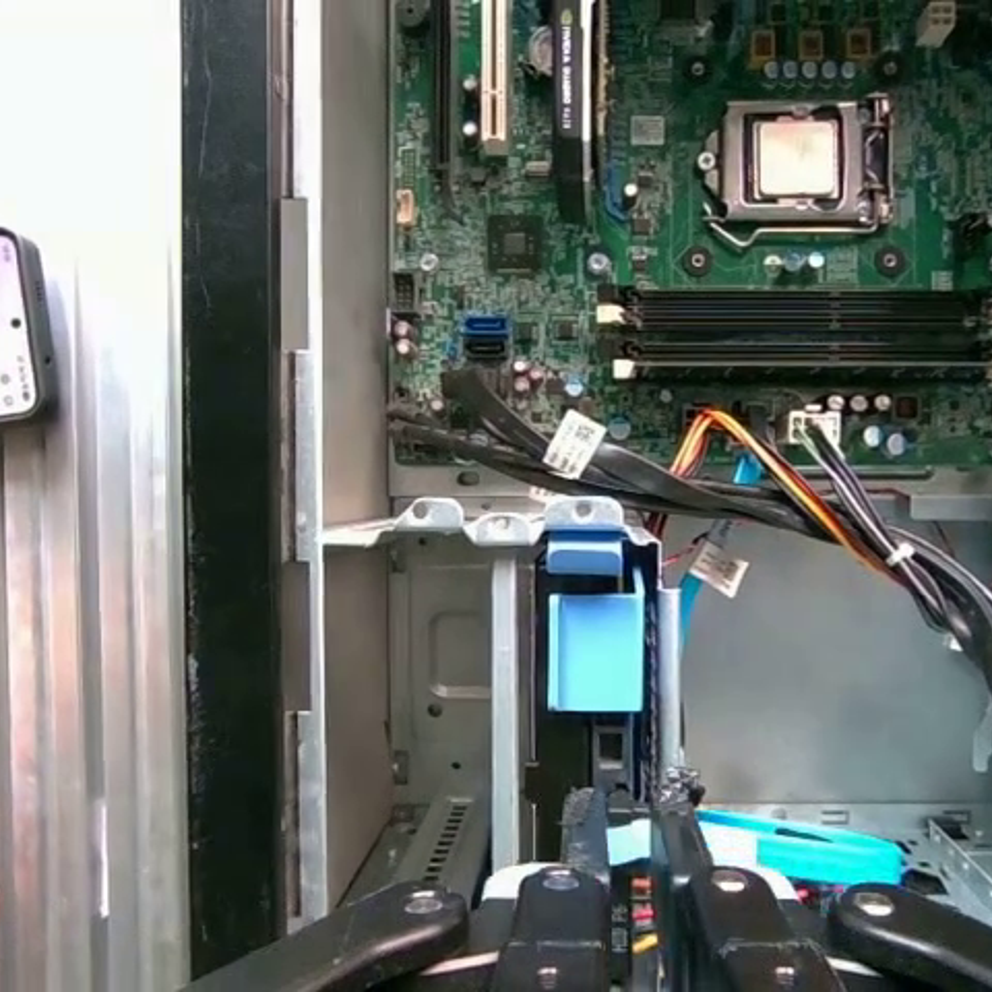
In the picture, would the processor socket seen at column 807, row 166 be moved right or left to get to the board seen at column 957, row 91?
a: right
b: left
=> a: right
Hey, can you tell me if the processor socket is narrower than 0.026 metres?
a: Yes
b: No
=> b: No
